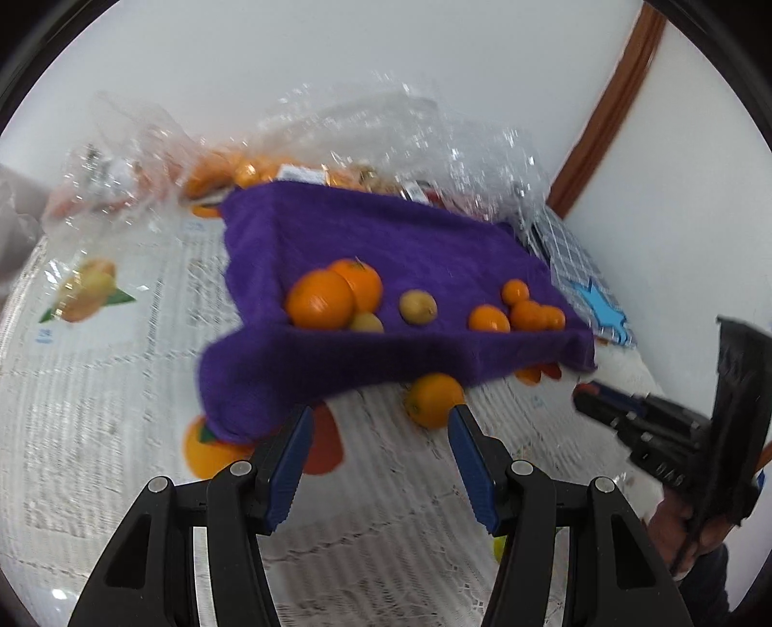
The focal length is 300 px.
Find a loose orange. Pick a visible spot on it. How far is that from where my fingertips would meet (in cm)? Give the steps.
Where the fingertips would meet: at (381, 411), depth ~ 13.1 cm
Loose orange: at (433, 401), depth ~ 15.9 cm
Forward = object depth - fingertip depth = 15.9 - 13.1 = 2.8 cm
Right of the fingertips ~ 2.9 cm
Down from the fingertips ~ 0.2 cm
Distance = sqrt(forward**2 + right**2 + down**2) = sqrt(2.8**2 + 2.9**2 + 0.2**2) = 4.0 cm
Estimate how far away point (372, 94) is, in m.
0.324
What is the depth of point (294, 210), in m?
0.255
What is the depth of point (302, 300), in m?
0.151
